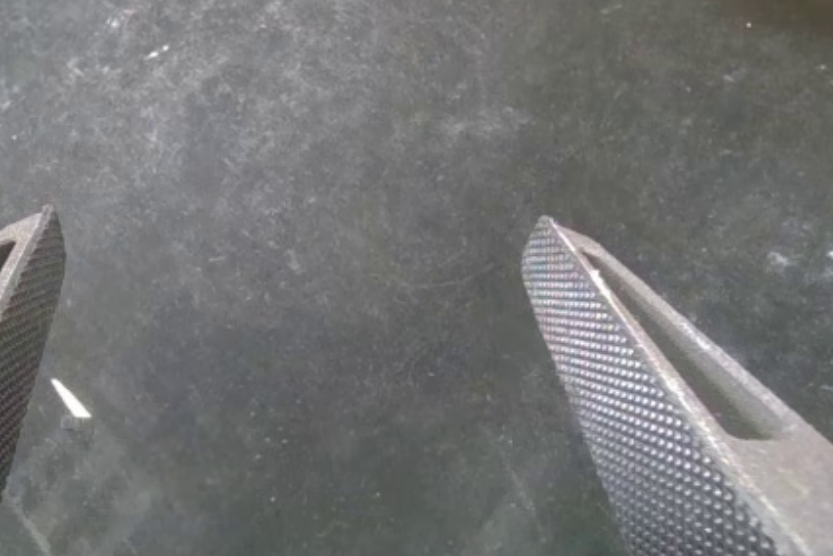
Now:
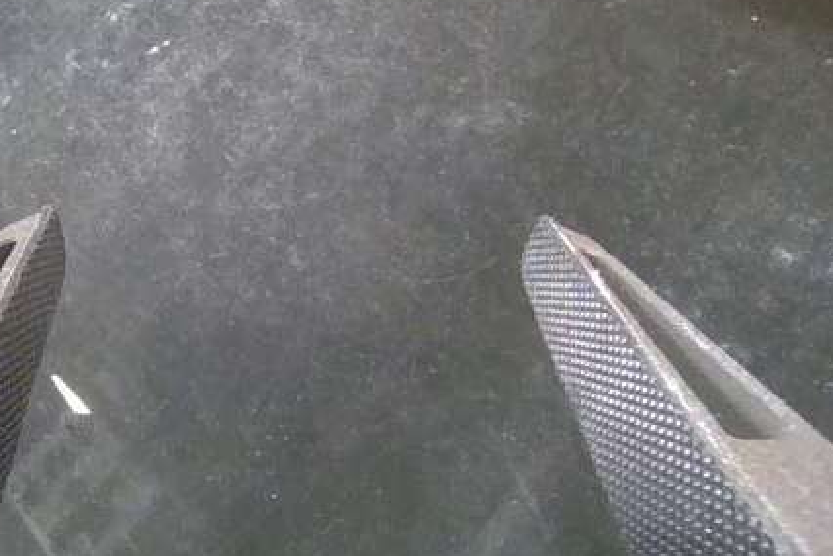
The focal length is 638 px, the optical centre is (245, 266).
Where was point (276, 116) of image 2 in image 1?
[275, 121]
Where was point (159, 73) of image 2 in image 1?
[158, 78]
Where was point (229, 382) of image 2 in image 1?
[228, 386]
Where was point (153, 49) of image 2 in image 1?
[152, 54]
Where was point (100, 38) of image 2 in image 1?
[102, 45]
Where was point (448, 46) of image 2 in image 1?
[446, 51]
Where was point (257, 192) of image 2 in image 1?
[256, 197]
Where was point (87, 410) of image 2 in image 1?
[86, 413]
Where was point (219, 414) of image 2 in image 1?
[219, 417]
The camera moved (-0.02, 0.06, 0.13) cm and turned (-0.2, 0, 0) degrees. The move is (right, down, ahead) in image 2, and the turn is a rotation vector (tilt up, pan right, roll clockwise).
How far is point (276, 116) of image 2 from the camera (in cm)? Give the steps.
In image 1: (275, 121)
Lens distortion: small
Corrected for the turn = (275, 121) rotated by (0.2, 0, 0) degrees = (275, 119)
Shift in y = 119 - 116 = 3 px, too small to triangulate
Depth by eye: about 24.2 cm
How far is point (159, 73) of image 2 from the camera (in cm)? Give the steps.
In image 1: (158, 78)
Lens distortion: small
Corrected for the turn = (158, 78) rotated by (0.2, 0, 0) degrees = (158, 76)
Shift in y = 76 - 73 = 3 px, too small to triangulate
Depth by eye: about 26.6 cm
